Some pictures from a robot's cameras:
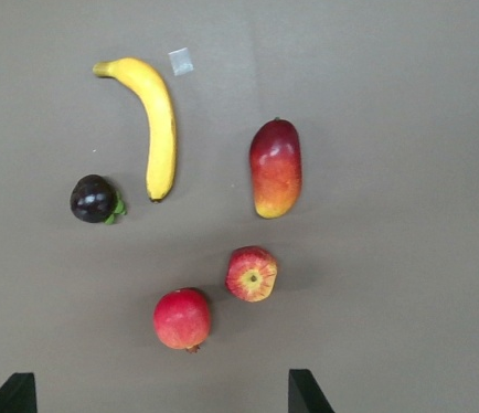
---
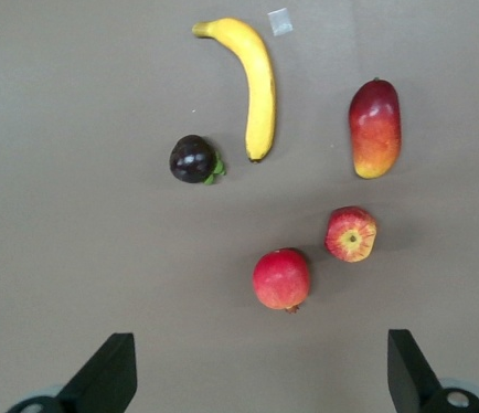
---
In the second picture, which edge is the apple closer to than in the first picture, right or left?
Right.
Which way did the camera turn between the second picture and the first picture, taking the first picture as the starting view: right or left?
Left.
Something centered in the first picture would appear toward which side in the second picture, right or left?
Right.
